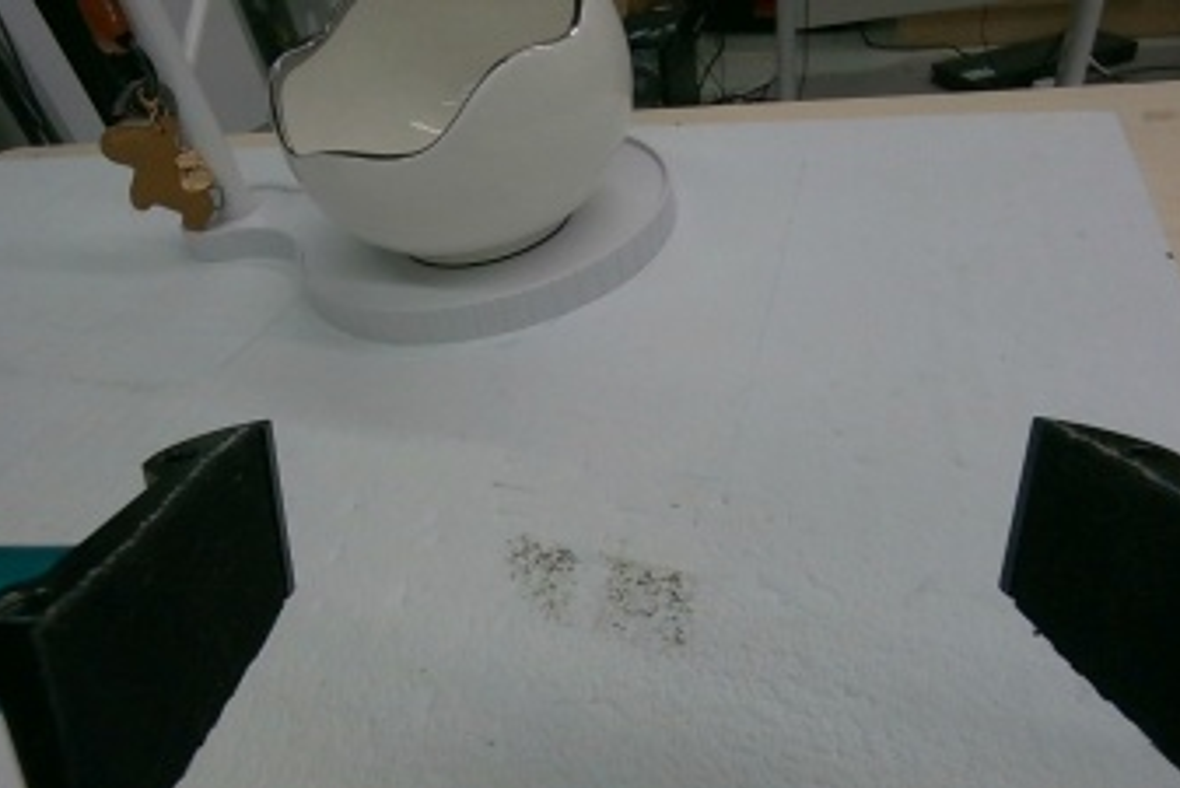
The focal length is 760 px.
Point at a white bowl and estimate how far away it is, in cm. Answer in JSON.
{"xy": [467, 138], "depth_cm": 24.0}
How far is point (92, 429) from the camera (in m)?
0.28
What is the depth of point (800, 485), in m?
0.20
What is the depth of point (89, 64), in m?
1.30
